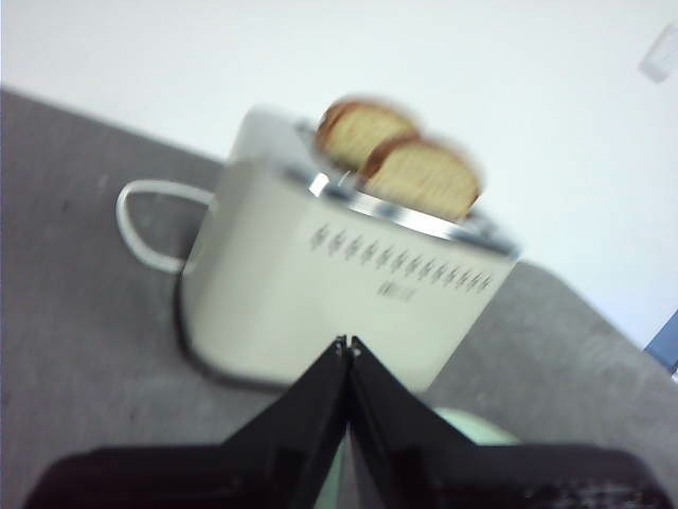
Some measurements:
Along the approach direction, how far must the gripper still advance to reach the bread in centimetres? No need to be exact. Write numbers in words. twenty-three centimetres
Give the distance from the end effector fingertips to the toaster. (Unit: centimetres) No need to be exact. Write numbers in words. twenty-two centimetres
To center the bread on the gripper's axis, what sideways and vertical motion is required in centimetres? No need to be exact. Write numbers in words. six centimetres to the right / zero centimetres up
